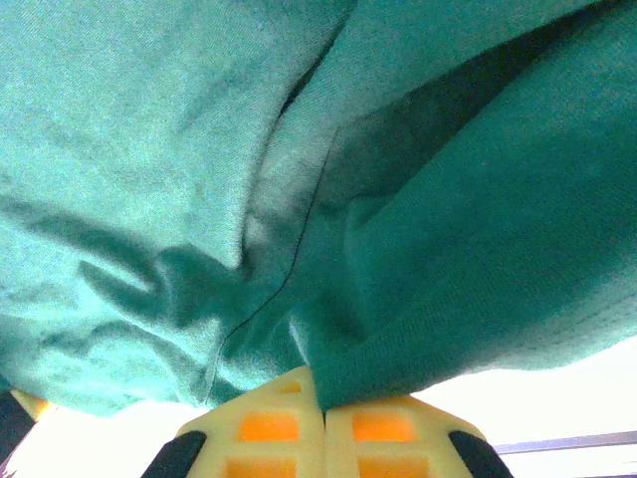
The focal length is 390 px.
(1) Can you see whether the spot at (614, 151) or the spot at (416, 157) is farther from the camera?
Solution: spot at (416, 157)
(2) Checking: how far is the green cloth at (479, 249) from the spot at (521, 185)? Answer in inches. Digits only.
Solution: 0.7
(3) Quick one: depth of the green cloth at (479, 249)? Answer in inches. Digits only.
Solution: 3.5
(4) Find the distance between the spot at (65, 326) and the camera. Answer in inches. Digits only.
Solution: 10.4
